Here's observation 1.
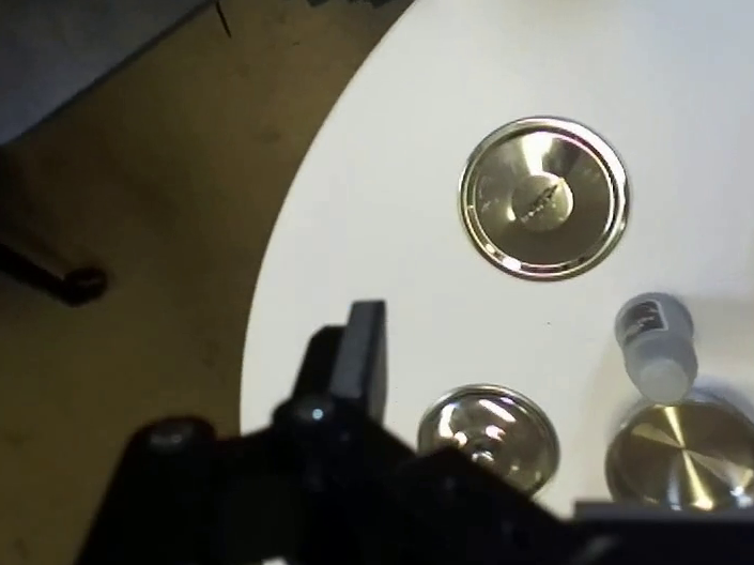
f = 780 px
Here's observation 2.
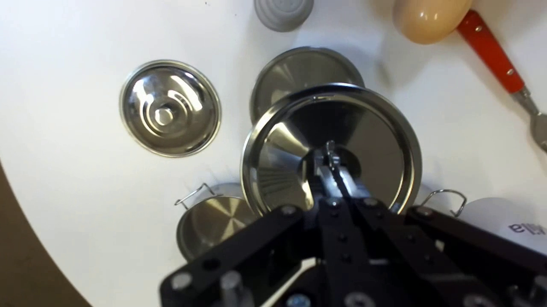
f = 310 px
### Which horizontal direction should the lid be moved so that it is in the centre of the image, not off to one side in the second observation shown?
Right

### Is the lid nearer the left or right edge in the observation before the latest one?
Right

